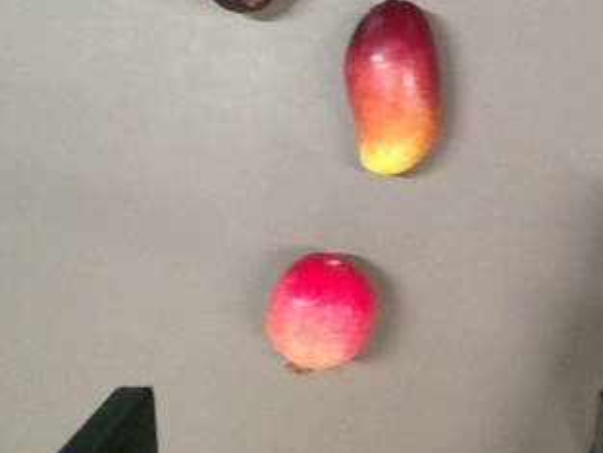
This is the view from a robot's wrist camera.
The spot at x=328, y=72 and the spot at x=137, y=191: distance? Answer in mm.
179

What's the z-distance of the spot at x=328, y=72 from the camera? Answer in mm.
560

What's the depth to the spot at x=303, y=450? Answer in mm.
603

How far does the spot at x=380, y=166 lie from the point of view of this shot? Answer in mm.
520

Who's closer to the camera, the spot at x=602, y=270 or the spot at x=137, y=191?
spot at x=602, y=270

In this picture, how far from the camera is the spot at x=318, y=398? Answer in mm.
594

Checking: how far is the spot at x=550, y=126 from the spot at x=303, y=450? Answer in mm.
312

